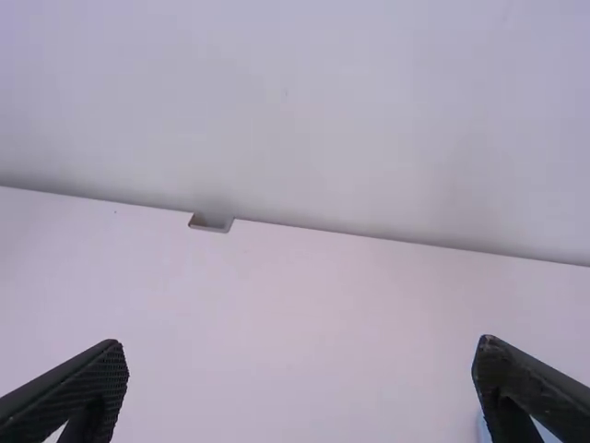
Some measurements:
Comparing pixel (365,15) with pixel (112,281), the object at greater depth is pixel (112,281).
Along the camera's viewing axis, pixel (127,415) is 35.6 cm out.
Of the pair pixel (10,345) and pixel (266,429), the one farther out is pixel (10,345).
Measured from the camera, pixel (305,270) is 48.1 cm away.
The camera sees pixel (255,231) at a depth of 53.3 cm.
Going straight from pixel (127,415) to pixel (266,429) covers 14.0 cm.
